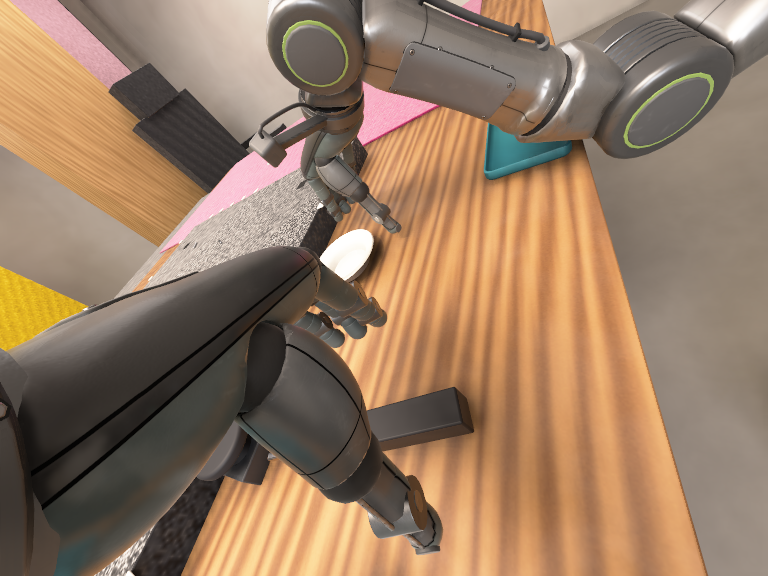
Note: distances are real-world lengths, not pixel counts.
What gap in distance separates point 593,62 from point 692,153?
1.236 meters

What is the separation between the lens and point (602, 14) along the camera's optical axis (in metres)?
1.855

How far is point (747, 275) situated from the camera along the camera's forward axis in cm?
76.4

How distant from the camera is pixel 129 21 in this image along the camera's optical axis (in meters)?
2.486

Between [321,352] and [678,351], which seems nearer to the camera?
[321,352]

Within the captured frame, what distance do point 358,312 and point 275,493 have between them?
8.94 inches

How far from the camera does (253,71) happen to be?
2.595m

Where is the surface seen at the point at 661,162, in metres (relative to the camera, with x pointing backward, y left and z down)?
(-1.086, -1.032, -0.467)

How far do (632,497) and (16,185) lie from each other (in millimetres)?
3337

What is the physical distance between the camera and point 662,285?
0.854 m

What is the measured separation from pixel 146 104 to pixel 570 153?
241.1cm

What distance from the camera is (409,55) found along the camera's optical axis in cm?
23.2

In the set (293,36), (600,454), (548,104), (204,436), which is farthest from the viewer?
(548,104)

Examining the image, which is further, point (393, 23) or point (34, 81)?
point (34, 81)

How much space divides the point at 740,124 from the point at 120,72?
3396 millimetres

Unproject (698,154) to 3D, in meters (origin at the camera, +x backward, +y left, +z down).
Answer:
(-1.028, -1.106, -0.470)

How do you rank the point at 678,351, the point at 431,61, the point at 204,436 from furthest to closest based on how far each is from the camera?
the point at 678,351 > the point at 431,61 > the point at 204,436

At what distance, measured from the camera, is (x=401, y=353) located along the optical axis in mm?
307

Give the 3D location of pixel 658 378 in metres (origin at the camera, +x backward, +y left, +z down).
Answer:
(-0.740, -0.695, 0.229)

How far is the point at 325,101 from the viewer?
0.265 meters

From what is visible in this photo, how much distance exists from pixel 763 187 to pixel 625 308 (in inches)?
46.37

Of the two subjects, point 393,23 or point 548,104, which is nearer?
point 393,23

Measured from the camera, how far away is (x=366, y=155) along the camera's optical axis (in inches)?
27.45
